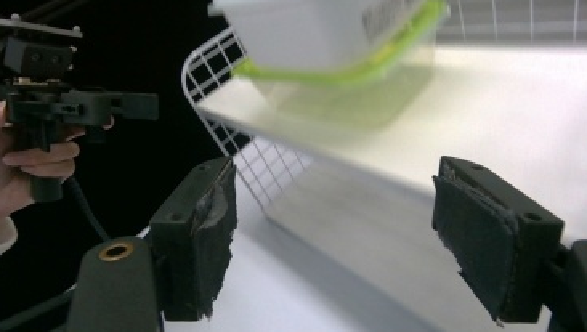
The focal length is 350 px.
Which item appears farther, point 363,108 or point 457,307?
point 457,307

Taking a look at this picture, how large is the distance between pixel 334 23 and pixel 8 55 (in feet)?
1.01

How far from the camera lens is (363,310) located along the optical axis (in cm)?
36.0

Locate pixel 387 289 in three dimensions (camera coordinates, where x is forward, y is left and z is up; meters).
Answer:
(0.353, -0.096, -0.126)

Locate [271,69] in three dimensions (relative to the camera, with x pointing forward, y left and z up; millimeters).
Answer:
(260, 16, 72)

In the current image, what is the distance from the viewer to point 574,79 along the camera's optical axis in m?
0.20

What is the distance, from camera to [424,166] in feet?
0.64

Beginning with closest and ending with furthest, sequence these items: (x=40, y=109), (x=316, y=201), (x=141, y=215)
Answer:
(x=40, y=109), (x=316, y=201), (x=141, y=215)

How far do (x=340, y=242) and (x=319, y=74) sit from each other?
254mm

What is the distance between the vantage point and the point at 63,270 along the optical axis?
1223mm

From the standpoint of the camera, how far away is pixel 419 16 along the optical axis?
0.752 feet

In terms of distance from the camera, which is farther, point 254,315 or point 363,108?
point 254,315

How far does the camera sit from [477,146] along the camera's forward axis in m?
0.19

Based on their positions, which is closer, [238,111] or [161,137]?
[238,111]

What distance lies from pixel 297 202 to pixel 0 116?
0.34 meters

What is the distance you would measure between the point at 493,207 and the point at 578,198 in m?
0.12

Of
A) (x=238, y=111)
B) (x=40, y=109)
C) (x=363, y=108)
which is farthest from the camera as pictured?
(x=238, y=111)

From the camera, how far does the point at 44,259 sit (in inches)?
46.06

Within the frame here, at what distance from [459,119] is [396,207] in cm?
22.6

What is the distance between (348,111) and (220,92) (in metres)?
0.21

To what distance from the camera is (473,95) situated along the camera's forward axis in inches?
8.90

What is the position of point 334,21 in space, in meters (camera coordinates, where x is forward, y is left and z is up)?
(0.191, -0.023, 0.080)

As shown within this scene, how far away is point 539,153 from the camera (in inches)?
6.81
